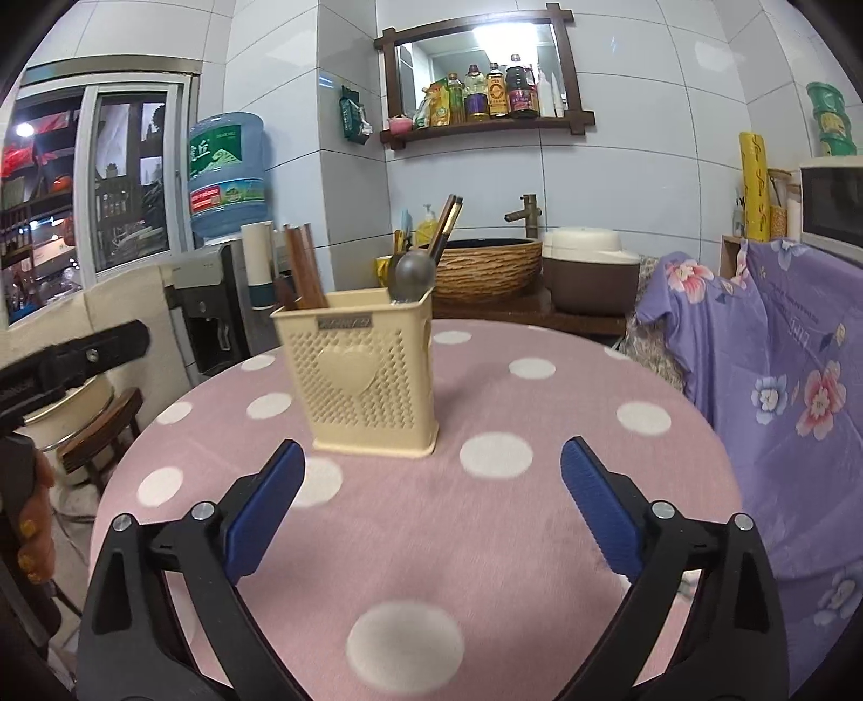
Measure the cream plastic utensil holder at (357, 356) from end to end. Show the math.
Real span ≈ 16.9 cm
Edge pixels: (350, 291), (358, 453)
Span in the image = √((358 − 350)² + (453 − 291)²) = 162 px
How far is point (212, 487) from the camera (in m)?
0.27
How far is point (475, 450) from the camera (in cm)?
32.1
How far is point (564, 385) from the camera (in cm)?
42.4
